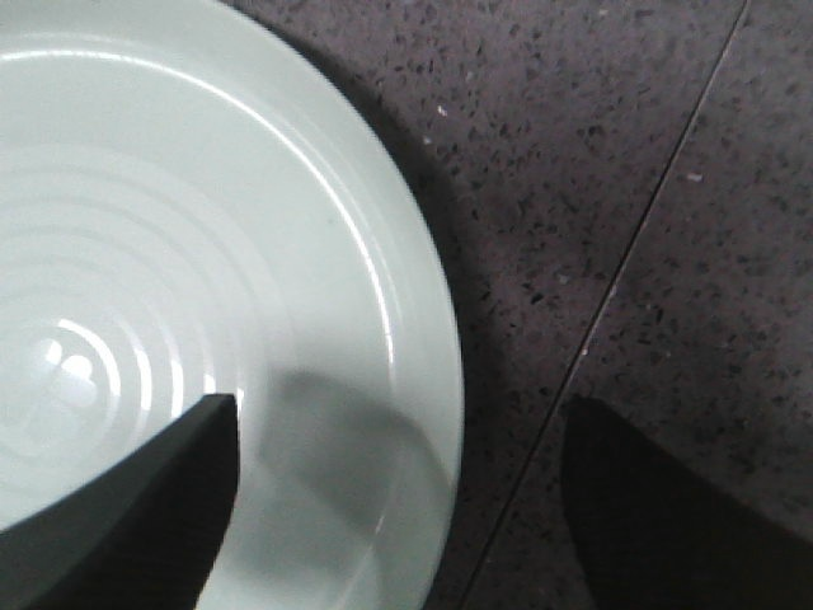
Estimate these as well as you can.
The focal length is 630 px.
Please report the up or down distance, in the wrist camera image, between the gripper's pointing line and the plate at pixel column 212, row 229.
2.8 centimeters up
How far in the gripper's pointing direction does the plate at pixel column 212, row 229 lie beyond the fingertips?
4.9 centimeters
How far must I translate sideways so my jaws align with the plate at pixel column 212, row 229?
4.7 centimeters left
